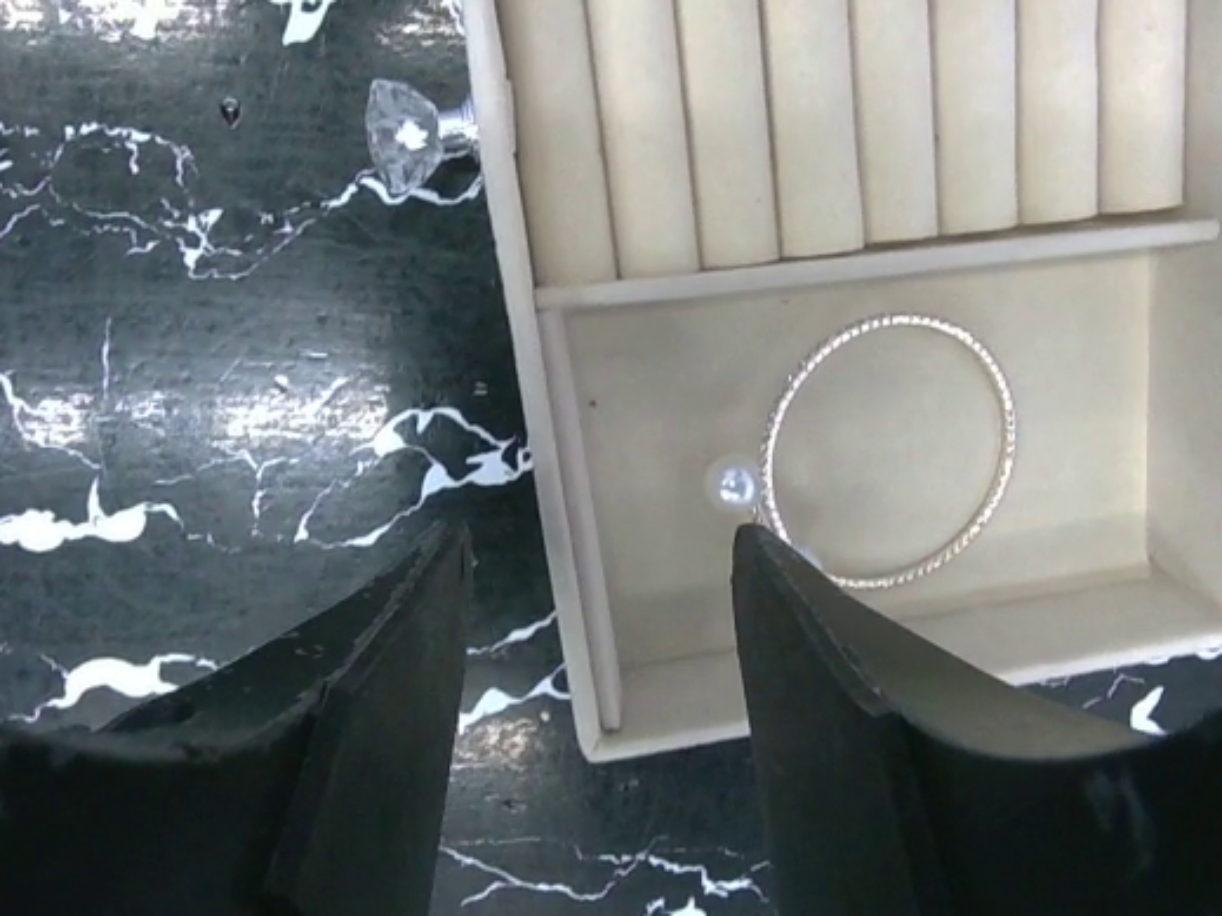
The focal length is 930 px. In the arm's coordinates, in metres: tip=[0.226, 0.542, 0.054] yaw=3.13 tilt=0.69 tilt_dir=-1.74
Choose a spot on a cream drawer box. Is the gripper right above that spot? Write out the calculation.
Cream drawer box: pixel (1126, 326)
Going straight down, the gripper lands at: (584, 499)
Error right in the picture: about 0.112 m
Error up in the picture: about 0.029 m
Picture right, in the arm's axes = (cos(yaw), sin(yaw)) = (cos(3.13), sin(3.13)) = (-1.000, 0.012)
Picture up, in the arm's axes = (-sin(yaw), cos(yaw)) = (-0.012, -1.000)
Move = error right * picture right + error up * picture up = 0.112 * (-1.000, 0.012) + 0.029 * (-0.012, -1.000) = (-0.112, -0.028) m
New position = tip + move = (0.226, 0.542) + (-0.112, -0.028) = (0.114, 0.514) m
Length of the move = sqrt((-0.112)^2 + (-0.028)^2) = 0.115 m
Lined up (within 0.02 m)? 0.115 >= 0.02, so no
